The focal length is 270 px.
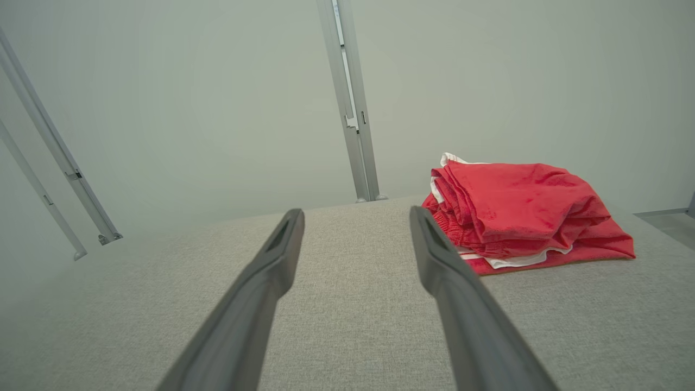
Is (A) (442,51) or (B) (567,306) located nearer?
(B) (567,306)

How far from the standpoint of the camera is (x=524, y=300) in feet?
0.86

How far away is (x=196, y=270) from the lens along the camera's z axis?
0.42 meters

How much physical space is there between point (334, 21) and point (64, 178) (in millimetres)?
1103

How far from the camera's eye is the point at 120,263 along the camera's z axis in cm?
50.0

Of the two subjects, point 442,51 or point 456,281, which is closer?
point 456,281

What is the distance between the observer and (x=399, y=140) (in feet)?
2.56

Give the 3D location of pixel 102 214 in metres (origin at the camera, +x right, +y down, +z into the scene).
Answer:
(-0.963, 0.081, 1.018)

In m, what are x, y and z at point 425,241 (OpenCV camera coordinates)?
(0.025, 0.016, 0.089)

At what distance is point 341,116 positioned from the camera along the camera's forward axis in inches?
30.28

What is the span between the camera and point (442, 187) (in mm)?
356

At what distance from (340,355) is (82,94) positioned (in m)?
1.14

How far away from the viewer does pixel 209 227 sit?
57.2cm

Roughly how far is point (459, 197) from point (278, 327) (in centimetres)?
25.0

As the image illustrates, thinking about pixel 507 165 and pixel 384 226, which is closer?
pixel 507 165

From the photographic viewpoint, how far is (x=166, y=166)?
2.959 feet

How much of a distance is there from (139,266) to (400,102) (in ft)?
2.29

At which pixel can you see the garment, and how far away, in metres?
[521, 212], 0.293 metres
